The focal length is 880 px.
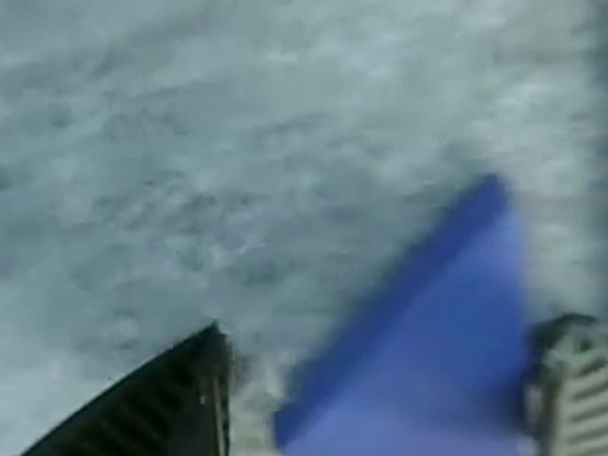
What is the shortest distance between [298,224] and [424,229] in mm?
15

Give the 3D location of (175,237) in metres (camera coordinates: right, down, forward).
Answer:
(-0.016, 0.001, 0.106)

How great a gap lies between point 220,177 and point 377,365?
0.101 feet

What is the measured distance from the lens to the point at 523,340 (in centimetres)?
11.0

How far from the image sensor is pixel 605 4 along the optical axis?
91mm

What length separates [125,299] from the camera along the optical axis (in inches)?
4.35

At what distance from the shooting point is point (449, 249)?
4.04 inches

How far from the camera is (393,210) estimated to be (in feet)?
0.342

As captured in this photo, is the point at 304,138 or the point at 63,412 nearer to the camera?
the point at 304,138

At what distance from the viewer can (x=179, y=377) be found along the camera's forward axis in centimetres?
11.0

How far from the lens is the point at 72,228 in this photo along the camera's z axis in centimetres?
10.4

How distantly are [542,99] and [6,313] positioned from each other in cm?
7.0

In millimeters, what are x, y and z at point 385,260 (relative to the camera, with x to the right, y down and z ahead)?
(10, 4, 108)

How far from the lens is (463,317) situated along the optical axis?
10.6 centimetres

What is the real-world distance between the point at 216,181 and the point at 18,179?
0.023 m

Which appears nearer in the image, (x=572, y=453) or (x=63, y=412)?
(x=572, y=453)

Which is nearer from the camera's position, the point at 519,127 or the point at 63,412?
the point at 519,127

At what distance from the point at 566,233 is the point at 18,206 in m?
0.065

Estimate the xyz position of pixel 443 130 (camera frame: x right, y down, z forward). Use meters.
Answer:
(0.016, -0.011, 0.099)

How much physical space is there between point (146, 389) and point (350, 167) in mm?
37

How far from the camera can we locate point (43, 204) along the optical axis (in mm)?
102
